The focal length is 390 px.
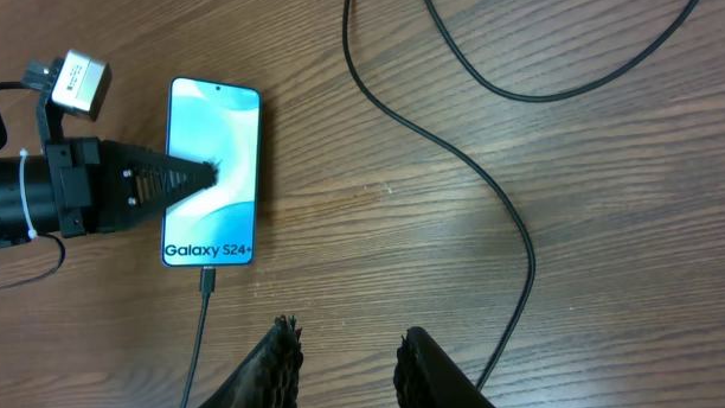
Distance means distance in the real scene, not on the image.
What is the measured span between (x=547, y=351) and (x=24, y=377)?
66.8cm

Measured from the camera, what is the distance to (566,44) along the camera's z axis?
0.959 ft

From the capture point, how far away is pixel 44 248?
1.625 ft

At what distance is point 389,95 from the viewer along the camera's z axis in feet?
1.111

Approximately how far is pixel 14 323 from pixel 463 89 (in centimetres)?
65.7

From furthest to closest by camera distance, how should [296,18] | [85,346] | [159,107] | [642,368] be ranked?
[85,346] → [159,107] → [296,18] → [642,368]

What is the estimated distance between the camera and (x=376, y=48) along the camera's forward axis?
13.37 inches

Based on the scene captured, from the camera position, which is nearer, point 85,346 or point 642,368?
point 642,368

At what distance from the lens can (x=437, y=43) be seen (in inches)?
12.70

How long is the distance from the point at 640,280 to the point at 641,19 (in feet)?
0.623

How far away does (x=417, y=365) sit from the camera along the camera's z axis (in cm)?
8.1

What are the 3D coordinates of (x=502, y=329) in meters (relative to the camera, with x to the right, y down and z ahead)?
(0.117, 0.104, 0.321)

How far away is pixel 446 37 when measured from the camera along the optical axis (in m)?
0.318

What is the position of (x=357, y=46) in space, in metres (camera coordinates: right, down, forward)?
(-0.005, -0.141, 0.345)

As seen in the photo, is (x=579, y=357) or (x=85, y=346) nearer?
(x=579, y=357)

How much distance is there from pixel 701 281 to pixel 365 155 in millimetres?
270

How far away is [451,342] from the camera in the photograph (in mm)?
335

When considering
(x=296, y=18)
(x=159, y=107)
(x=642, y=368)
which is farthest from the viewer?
(x=159, y=107)

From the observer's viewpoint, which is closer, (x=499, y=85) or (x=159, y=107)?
(x=499, y=85)

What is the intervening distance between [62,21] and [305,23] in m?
0.335

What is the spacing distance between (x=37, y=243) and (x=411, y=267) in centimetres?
50.0

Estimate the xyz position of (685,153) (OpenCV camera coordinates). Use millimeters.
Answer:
(229, -36, 273)

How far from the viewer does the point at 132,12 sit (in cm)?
42.6
